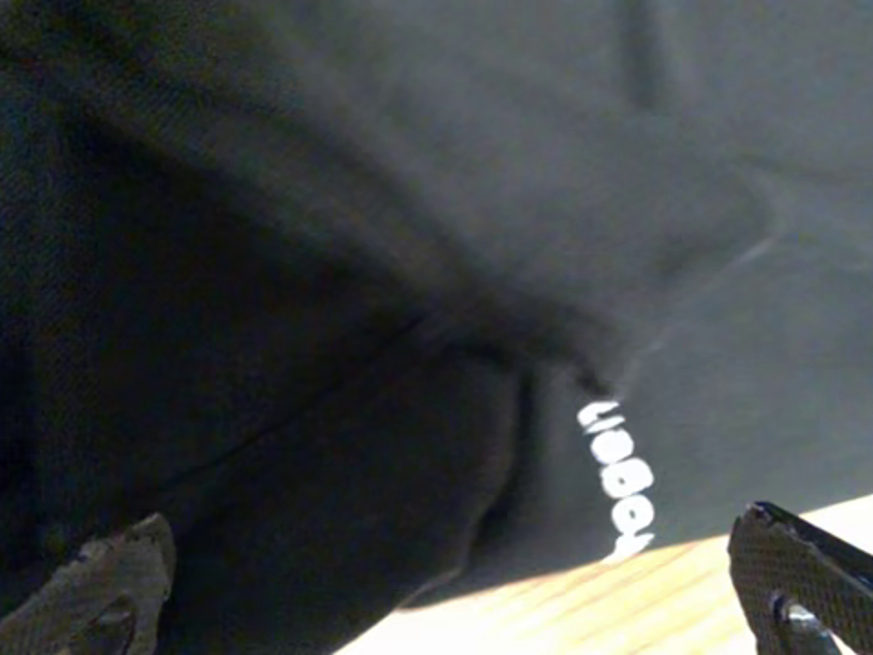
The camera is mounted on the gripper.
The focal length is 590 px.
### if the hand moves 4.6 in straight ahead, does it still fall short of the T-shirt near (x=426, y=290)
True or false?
false

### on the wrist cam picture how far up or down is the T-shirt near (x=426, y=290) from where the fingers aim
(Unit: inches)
up by 0.7

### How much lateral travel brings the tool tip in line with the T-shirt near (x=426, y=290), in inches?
left by 0.2

